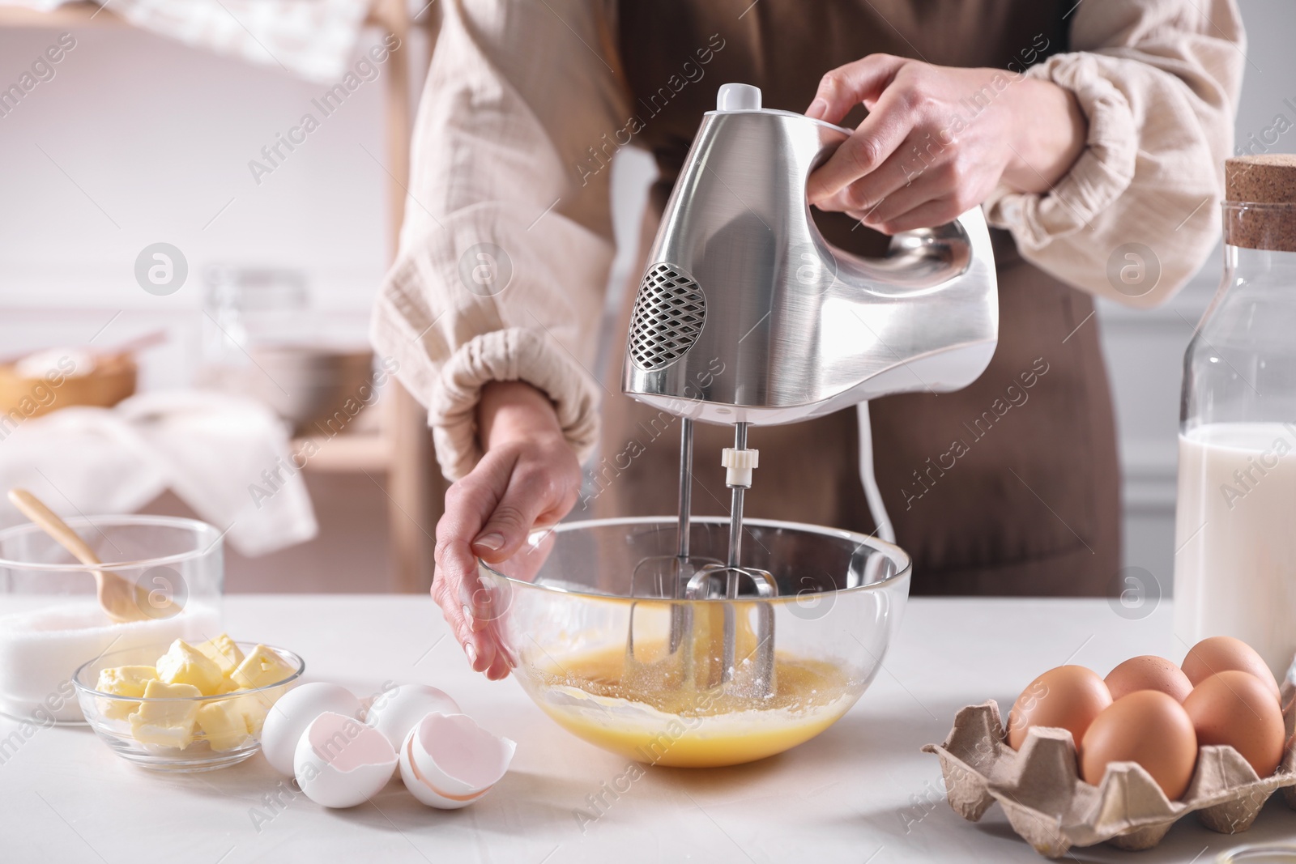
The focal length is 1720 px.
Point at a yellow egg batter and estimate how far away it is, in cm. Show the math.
Location: (691, 701)
Opposite edges: (538, 695), (852, 704)
Size in the image = √((852 − 538)² + (704 − 695)²) = 314 px
Actual size ≈ 15.1 cm
Distance = focal length × actual size ÷ size in the image = 1720 × 15.1 ÷ 314 = 82.7 cm
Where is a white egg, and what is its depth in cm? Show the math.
Location: (453, 760)
Opposite edges: (401, 764), (512, 755)
Size in the image = √((512 − 401)² + (764 − 755)²) = 111 px
Actual size ≈ 5.1 cm
Distance = focal length × actual size ÷ size in the image = 1720 × 5.1 ÷ 111 = 79.0 cm
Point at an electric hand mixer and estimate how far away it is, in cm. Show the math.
Location: (783, 333)
Opposite edges: (721, 680), (835, 125)
Size in the image = √((835 − 721)² + (680 − 125)²) = 567 px
Actual size ≈ 25.9 cm
Distance = focal length × actual size ÷ size in the image = 1720 × 25.9 ÷ 567 = 78.6 cm
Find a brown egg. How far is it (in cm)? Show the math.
Location: (1142, 741)
Opposite edges: (1085, 736), (1196, 745)
Size in the image = √((1196 − 1085)² + (745 − 736)²) = 111 px
Actual size ≈ 4.9 cm
Distance = focal length × actual size ÷ size in the image = 1720 × 4.9 ÷ 111 = 75.9 cm
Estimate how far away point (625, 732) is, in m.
0.819
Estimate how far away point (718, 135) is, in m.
0.786
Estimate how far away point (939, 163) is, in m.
0.882
